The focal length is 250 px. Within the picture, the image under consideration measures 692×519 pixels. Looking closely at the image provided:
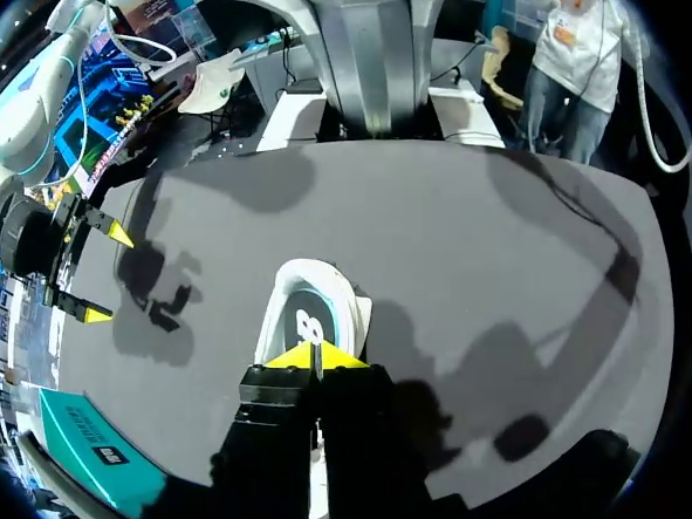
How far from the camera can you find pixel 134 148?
85.71 inches

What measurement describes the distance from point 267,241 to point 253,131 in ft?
5.777

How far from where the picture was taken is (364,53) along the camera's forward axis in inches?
17.15

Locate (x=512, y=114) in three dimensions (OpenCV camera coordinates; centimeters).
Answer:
(111.1, -92.4, 113.8)

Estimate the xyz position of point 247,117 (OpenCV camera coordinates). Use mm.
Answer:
(-834, -1229, 1772)

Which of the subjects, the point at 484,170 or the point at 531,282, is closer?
the point at 531,282

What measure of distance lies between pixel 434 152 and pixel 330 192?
0.599 feet

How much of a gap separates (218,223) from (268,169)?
5.03 inches

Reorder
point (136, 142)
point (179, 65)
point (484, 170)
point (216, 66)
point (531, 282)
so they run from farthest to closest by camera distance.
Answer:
point (179, 65)
point (136, 142)
point (216, 66)
point (484, 170)
point (531, 282)

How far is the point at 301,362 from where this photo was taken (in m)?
0.094

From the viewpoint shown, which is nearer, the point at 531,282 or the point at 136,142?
the point at 531,282

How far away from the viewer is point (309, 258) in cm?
31.9

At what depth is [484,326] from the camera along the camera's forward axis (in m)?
0.250

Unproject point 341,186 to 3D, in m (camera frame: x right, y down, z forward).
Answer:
(-0.006, -0.107, 0.356)

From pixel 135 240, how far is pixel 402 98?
30.56 inches

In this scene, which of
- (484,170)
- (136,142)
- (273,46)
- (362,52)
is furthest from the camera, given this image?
(136,142)

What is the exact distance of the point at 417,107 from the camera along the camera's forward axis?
642 mm

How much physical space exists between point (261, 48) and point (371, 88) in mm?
760

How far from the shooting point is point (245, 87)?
1.691 meters

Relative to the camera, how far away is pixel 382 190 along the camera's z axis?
342 millimetres

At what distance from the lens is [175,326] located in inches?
12.13

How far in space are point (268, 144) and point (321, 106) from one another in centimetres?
25.8

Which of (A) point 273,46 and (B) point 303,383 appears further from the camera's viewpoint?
(A) point 273,46
